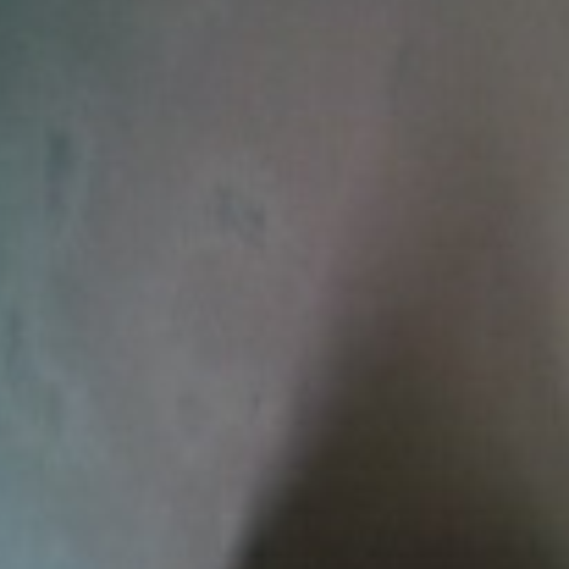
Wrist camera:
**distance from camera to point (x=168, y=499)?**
223 mm

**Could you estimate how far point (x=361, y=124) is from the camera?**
210 mm

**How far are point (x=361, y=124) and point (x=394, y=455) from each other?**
47 mm

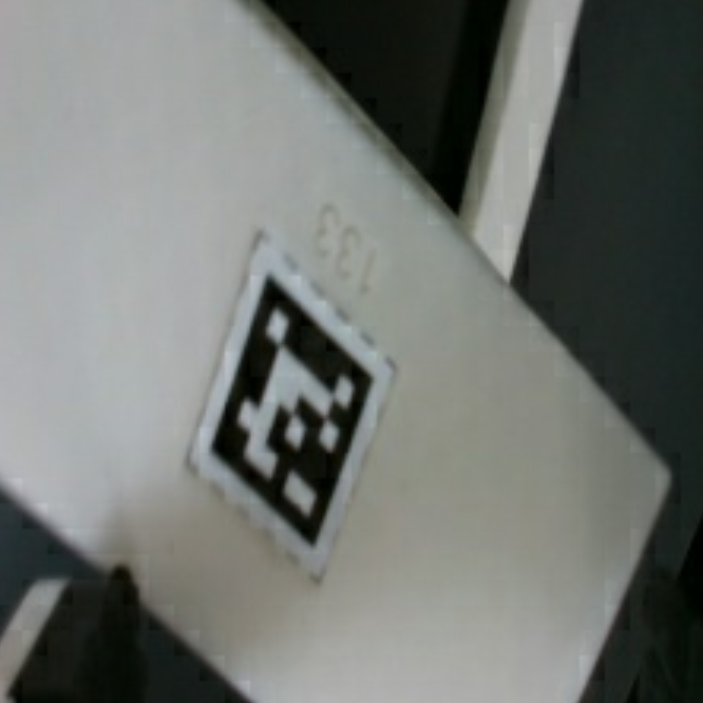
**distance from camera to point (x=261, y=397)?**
82 mm

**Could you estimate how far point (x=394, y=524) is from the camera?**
86 mm

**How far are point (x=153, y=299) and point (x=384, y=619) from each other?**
49 mm

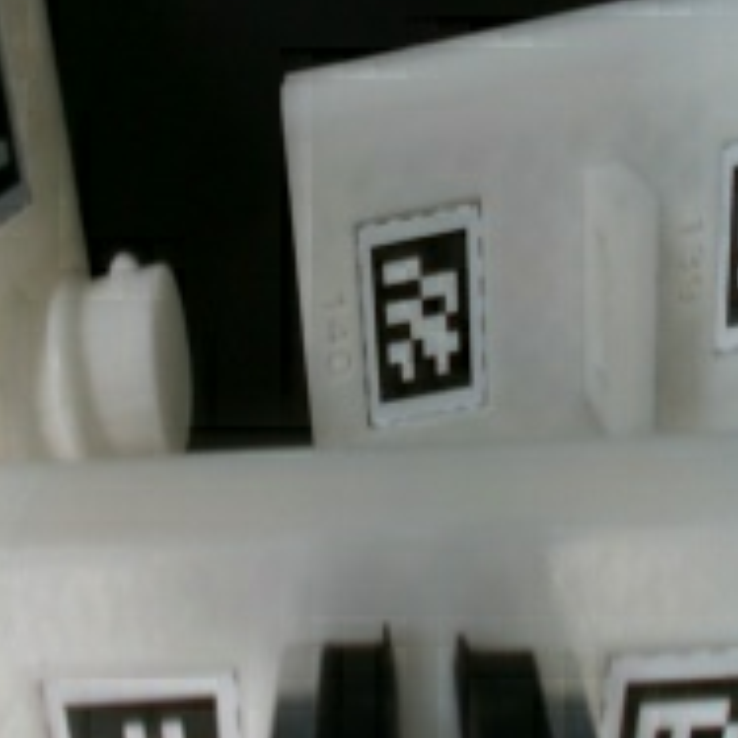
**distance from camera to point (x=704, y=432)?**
136 mm

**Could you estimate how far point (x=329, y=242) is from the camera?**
128 mm

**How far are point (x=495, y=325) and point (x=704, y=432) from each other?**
49 mm

